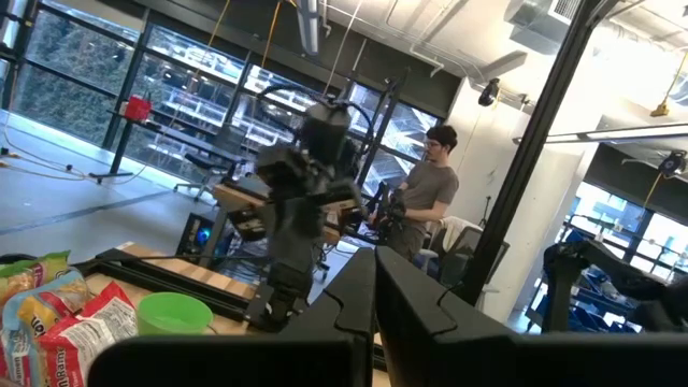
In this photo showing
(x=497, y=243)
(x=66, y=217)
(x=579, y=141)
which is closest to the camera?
(x=497, y=243)

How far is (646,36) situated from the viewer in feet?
8.724

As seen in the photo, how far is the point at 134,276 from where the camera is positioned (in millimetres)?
695

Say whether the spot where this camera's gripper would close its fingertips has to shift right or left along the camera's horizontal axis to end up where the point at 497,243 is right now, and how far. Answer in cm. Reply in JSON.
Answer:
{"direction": "right", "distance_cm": 30.4}

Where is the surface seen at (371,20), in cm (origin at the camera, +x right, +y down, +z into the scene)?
(28.6, -200.1, 394.2)

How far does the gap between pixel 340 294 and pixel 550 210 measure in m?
4.097

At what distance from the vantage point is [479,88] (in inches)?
170.59

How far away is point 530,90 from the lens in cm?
399.2

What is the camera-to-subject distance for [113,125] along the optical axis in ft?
13.524

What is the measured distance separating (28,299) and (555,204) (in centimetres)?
405.5

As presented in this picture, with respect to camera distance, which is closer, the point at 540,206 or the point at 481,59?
the point at 540,206

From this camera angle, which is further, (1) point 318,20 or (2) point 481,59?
(2) point 481,59

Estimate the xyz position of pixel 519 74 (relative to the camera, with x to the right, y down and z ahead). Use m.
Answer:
(1.894, -1.336, 3.776)

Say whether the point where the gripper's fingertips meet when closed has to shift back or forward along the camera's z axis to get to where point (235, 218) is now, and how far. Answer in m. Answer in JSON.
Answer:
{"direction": "forward", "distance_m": 0.362}

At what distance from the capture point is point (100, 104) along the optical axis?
408.7 centimetres

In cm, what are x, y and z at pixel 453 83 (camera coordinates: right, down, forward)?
(137.0, -145.8, 445.4)

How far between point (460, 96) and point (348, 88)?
140.9 centimetres

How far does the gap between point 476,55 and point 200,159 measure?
3440 millimetres

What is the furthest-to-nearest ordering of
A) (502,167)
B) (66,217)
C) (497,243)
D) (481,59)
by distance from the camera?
1. (502,167)
2. (481,59)
3. (66,217)
4. (497,243)

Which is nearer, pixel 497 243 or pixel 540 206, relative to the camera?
pixel 497 243

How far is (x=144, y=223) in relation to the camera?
310.8cm

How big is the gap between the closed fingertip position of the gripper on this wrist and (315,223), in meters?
0.323

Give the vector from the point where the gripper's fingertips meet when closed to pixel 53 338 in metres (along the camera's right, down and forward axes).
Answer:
(-0.304, 0.122, 0.236)

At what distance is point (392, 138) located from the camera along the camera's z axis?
438.0 centimetres

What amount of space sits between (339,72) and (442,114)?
1.407 meters

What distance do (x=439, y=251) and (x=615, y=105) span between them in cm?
219.5

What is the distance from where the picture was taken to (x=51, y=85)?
4.021 meters
